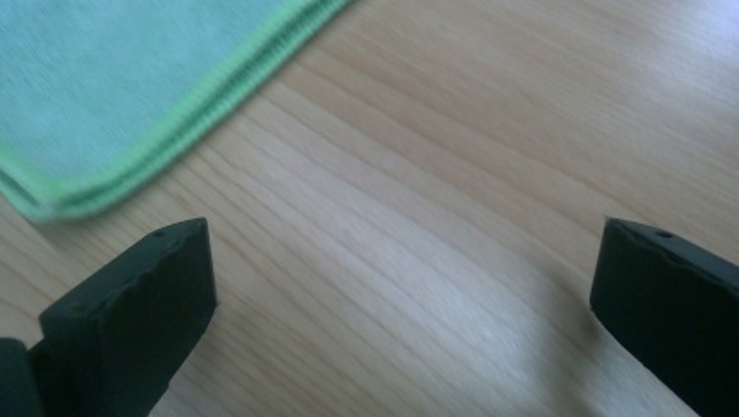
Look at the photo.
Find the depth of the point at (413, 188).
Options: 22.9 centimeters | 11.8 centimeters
11.8 centimeters
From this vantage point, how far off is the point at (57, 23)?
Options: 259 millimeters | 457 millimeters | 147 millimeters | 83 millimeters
147 millimeters
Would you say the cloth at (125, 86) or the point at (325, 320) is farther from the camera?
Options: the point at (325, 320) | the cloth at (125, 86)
the cloth at (125, 86)
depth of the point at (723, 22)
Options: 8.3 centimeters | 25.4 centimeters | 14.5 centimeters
14.5 centimeters
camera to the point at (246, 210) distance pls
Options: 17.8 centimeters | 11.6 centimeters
11.6 centimeters
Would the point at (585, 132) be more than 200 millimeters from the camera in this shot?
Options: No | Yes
No
